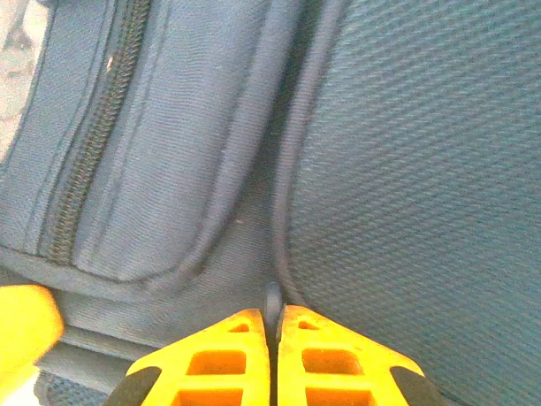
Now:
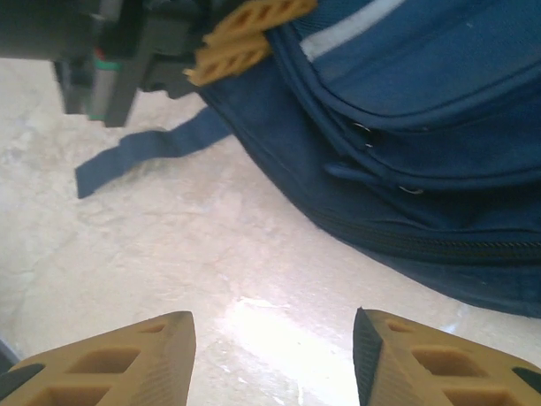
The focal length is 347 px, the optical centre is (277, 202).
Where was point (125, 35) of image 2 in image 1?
moved
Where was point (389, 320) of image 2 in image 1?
on the gripper
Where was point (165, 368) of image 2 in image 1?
on the gripper
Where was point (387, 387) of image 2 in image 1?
on the gripper
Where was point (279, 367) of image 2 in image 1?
out of view
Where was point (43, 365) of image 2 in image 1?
on the gripper
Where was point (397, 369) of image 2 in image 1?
on the gripper
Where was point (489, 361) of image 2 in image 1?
on the gripper
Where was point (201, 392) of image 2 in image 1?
out of view
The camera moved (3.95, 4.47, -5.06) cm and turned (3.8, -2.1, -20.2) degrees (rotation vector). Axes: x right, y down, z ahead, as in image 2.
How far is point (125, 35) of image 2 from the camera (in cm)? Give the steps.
Same point in image 1: it moved, so can't triangulate
Depth by eye ≈ 8.4 cm
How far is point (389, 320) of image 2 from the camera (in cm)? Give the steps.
Same point in image 1: it moves with the camera, so can't triangulate
Depth by eye ≈ 8.4 cm
